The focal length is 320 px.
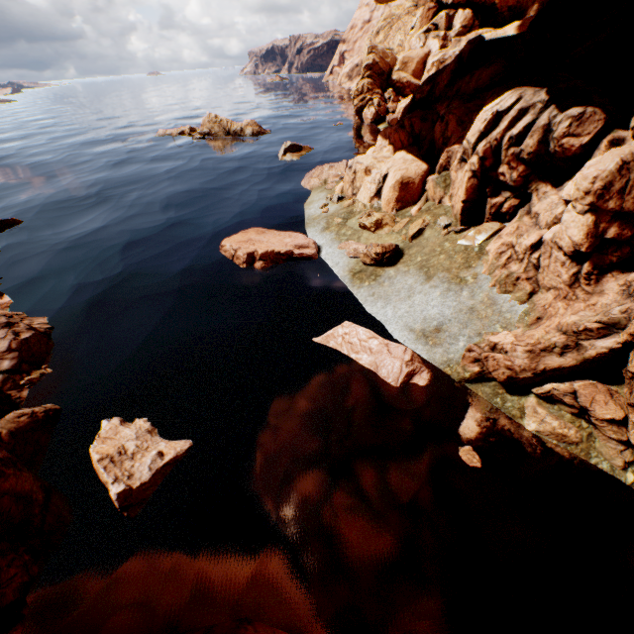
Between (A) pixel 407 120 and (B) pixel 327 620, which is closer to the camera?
(B) pixel 327 620

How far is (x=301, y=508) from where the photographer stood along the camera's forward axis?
23.8 ft

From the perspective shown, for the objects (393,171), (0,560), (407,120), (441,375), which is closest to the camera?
(0,560)

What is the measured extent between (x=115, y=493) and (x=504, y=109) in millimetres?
15521

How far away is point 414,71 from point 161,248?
42.6 m

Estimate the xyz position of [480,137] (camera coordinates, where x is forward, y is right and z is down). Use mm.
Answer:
(10773, 5572, -6111)

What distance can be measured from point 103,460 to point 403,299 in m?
10.4

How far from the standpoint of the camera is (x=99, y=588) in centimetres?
634

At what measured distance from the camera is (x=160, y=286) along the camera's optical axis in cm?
1482

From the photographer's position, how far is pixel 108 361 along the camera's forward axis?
36.9ft

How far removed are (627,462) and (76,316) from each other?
18676 millimetres

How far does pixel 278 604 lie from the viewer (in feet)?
19.7

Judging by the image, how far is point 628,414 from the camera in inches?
286

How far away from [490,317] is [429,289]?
93.8 inches

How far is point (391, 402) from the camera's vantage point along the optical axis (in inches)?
364

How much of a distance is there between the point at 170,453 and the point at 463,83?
20062 millimetres

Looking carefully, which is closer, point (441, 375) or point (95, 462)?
point (95, 462)

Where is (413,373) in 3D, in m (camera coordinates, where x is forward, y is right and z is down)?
(9.79, 2.98, 1.76)

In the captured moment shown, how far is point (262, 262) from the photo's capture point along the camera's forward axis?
609 inches

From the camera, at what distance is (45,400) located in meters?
10.0

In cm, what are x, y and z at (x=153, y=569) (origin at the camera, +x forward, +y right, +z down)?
(654, -338, 520)

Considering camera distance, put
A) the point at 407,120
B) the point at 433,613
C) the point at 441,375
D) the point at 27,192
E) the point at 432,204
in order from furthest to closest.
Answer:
the point at 27,192, the point at 407,120, the point at 432,204, the point at 441,375, the point at 433,613

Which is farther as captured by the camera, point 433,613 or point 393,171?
point 393,171
